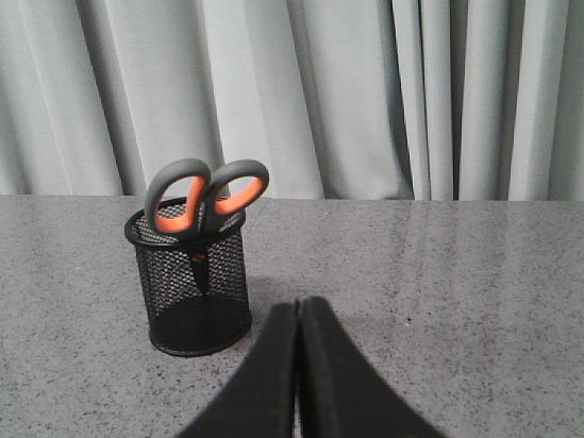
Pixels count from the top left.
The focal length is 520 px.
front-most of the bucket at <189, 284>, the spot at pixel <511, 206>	The bucket at <189, 284>
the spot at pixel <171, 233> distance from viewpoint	33.8cm
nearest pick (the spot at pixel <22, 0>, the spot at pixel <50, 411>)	The spot at pixel <50, 411>
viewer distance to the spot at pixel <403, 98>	61.0cm
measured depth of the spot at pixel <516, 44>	57.9cm
